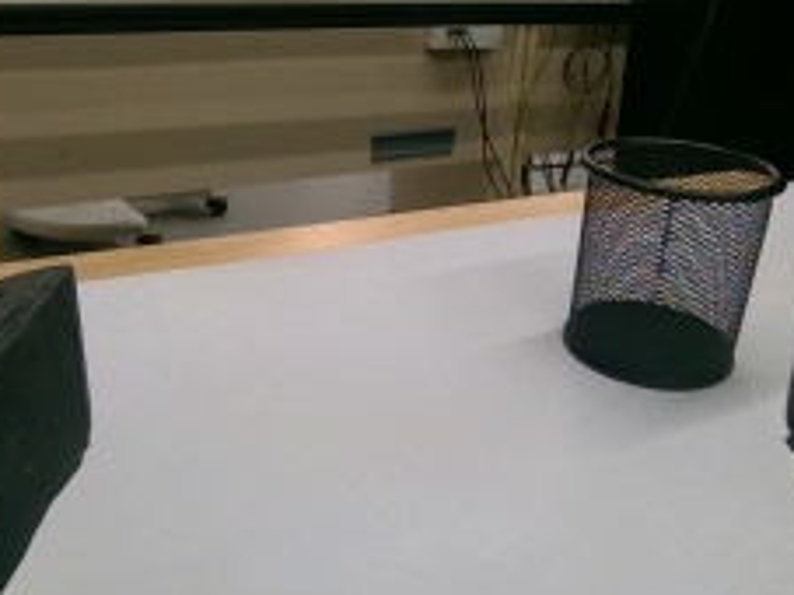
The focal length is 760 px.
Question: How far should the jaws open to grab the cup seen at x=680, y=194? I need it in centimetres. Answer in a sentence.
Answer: The cup seen at x=680, y=194 has a width of 7.8 centimetres.

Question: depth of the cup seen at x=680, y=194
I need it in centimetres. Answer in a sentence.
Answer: The estimated depth of the cup seen at x=680, y=194 from the camera is 31.5 centimetres.

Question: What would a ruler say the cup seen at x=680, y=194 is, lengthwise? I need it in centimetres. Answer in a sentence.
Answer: In the real world, the longest dimension of the cup seen at x=680, y=194 is about 12.5 centimetres.

